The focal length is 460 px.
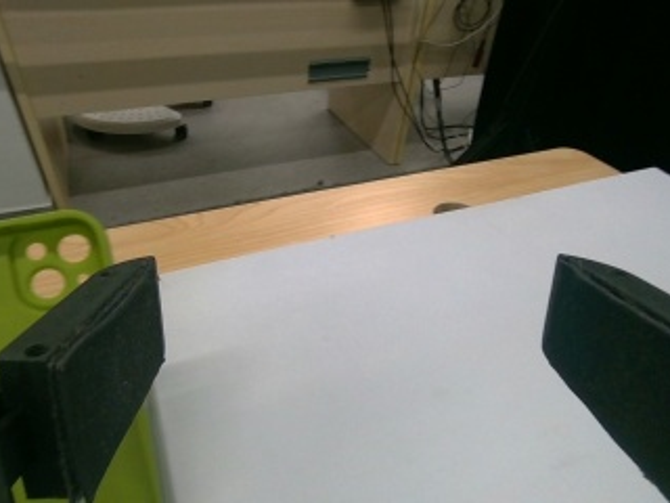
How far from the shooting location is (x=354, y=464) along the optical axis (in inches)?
9.15

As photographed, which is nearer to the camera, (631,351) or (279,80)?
(631,351)

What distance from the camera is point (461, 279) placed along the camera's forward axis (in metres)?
0.352

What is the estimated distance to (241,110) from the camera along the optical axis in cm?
206.5

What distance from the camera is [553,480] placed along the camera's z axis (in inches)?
9.38

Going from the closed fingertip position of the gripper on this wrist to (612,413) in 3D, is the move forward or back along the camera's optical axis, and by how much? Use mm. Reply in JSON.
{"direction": "back", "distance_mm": 33}

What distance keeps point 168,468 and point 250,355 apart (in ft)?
0.258

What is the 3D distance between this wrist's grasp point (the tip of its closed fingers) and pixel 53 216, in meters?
0.140

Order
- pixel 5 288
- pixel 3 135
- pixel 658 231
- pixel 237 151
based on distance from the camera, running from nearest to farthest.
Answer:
pixel 5 288
pixel 658 231
pixel 3 135
pixel 237 151

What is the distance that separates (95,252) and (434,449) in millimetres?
195

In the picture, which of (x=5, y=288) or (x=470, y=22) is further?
(x=470, y=22)

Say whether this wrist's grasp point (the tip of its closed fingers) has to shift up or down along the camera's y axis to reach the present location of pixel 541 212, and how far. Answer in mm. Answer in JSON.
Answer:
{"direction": "up", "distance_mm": 44}

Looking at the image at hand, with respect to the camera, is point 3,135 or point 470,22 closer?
point 3,135

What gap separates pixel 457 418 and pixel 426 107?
67.50 inches

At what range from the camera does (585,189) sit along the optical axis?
1.557ft

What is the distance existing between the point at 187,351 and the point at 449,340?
0.168 meters

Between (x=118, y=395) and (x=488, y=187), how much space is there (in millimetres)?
486

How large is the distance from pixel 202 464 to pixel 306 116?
6.532 feet

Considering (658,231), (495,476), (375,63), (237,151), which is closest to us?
(495,476)

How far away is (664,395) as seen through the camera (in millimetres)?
70

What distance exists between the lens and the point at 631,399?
76 millimetres

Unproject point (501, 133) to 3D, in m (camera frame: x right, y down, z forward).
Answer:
(0.520, -0.372, 1.460)

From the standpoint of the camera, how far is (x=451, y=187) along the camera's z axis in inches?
19.66

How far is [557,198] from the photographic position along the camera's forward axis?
45.8 cm

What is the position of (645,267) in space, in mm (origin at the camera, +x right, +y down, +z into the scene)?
(253, 13, 385)

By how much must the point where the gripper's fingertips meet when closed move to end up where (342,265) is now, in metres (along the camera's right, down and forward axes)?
(0.003, 0.003, 0.237)

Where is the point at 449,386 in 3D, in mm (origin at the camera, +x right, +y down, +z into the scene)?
(67, 81, 275)
